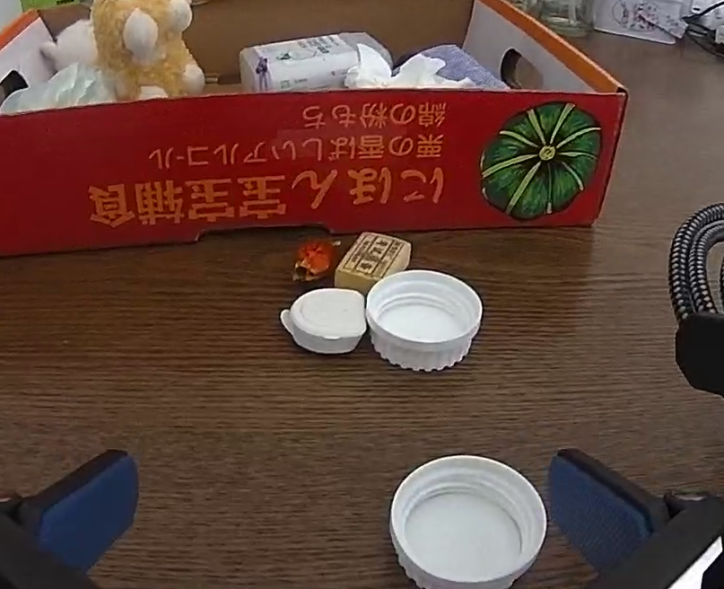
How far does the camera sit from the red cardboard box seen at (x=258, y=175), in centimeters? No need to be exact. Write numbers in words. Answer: Twenty-eight centimetres
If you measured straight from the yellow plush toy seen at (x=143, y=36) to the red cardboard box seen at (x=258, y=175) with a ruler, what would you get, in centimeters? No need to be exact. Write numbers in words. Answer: Thirteen centimetres
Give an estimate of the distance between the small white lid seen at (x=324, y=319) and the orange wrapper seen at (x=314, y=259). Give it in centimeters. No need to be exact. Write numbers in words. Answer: Four centimetres
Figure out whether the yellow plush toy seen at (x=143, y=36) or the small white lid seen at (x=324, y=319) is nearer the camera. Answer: The small white lid
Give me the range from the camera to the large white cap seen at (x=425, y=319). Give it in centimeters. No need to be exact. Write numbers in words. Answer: Twenty-four centimetres
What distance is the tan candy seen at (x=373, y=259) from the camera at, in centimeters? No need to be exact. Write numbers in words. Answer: Twenty-seven centimetres
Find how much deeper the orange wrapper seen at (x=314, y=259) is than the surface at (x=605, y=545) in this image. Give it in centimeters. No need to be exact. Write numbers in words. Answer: Sixteen centimetres
